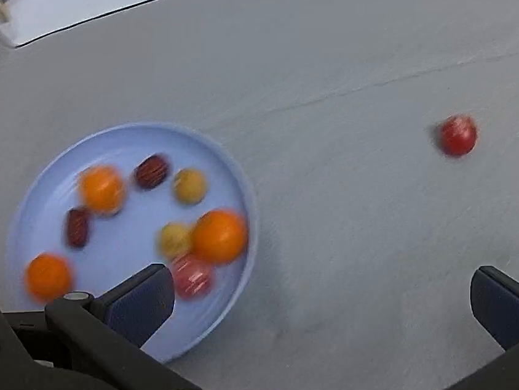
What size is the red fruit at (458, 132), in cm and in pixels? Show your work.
Physical size ≈ 3.3 cm
Endpoints: (455, 115), (462, 155)
Apparent size = sqrt((462 - 455)^2 + (155 - 115)^2) = 41 px
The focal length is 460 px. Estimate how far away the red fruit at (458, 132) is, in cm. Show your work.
Depth = focal length * physical size / apparent size = 460 * 3.3 / 41 = 37.0 cm
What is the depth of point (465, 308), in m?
0.292
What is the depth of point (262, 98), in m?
0.401
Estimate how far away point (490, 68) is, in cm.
42.1
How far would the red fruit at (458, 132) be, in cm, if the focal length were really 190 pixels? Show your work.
Depth = focal length * physical size / apparent size = 190 * 3.3 / 41 = 15.3 cm
